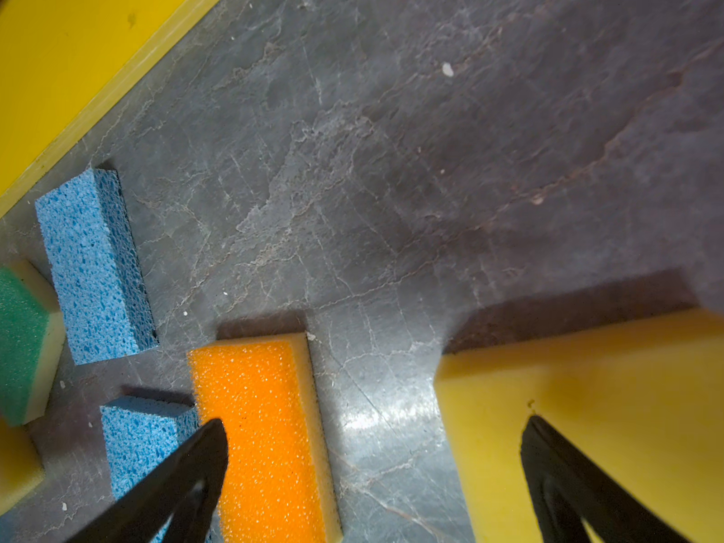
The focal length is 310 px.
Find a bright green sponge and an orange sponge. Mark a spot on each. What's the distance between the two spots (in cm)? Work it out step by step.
Bright green sponge: pixel (24, 326), depth ≈ 23.6 cm
Orange sponge: pixel (250, 376), depth ≈ 16.1 cm
Gap across the image ≈ 20.5 cm
Depth gap = 23.6 - 16.1 = 7.5 cm
Distance = sqrt(gap across the image^2 + depth gap^2) = sqrt(20.5^2 + 7.5^2) = 21.8 cm
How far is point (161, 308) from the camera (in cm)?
21.0
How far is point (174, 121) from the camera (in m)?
0.189
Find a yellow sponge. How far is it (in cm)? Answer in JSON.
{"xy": [9, 476], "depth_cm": 27.0}
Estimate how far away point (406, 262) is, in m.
0.147
